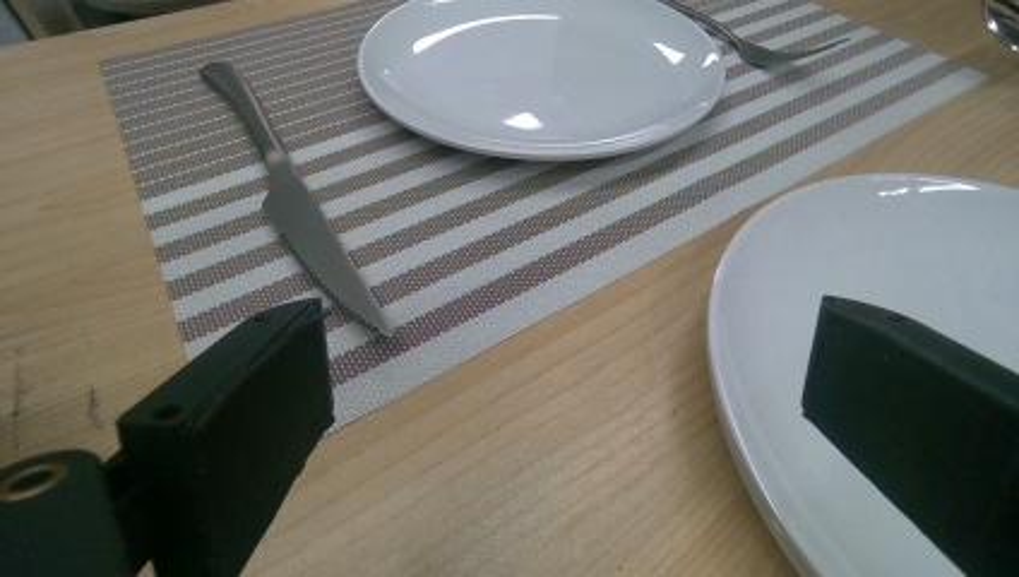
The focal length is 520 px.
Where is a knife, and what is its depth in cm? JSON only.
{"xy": [294, 205], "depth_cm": 22.3}
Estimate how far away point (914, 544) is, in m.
0.143
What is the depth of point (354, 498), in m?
0.151
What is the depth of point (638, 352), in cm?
18.5
